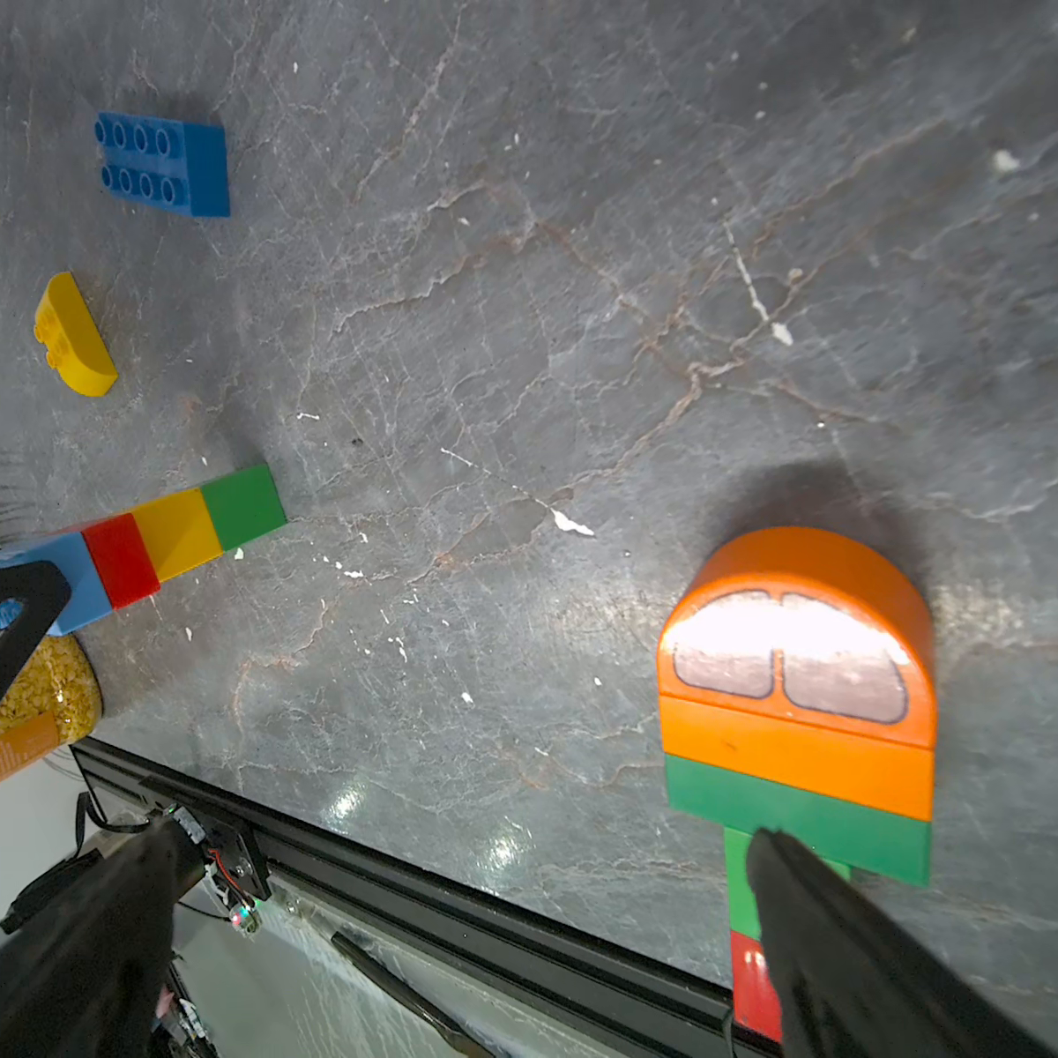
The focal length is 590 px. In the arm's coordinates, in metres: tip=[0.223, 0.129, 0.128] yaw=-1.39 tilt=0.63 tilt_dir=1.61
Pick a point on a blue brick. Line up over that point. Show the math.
Blue brick: pixel (166, 160)
Spot straight below the gripper: (663, 615)
Offset right in the picture ≈ -0.224 m
Offset up in the picture ≈ 0.122 m
Picture right, in the arm's axes = (cos(yaw), sin(yaw)) = (cos(-1.39), sin(-1.39)) = (0.180, -0.984)
Picture up, in the arm's axes = (-sin(yaw), cos(yaw)) = (0.984, 0.180)
Move = offset right × picture right + offset up × picture up = -0.224 × (0.180, -0.984) + 0.122 × (0.984, 0.180) = (0.080, 0.242) m
New position = tip + move = (0.223, 0.129) + (0.080, 0.242) = (0.303, 0.371) m
Distance to move = √(0.080² + 0.242²) = 0.255 m
Lined up before the move (within 0.02 m)? 0.255 ≥ 0.02, so no
